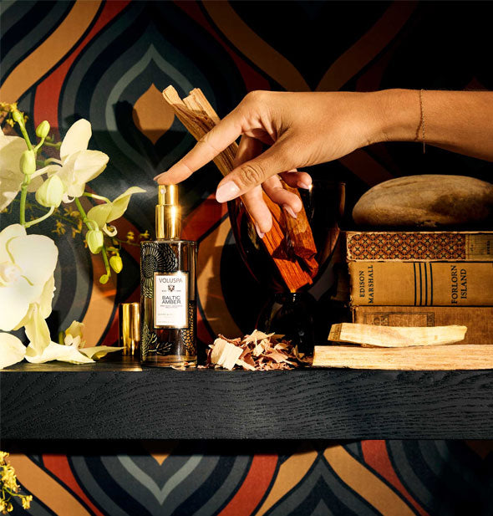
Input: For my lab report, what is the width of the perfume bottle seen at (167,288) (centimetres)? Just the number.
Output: 4.4
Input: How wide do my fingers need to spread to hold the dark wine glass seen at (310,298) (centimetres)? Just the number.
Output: 8.3
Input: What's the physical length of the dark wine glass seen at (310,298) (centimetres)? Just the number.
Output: 13.7
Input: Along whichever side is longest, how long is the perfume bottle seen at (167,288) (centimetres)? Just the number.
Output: 14.6
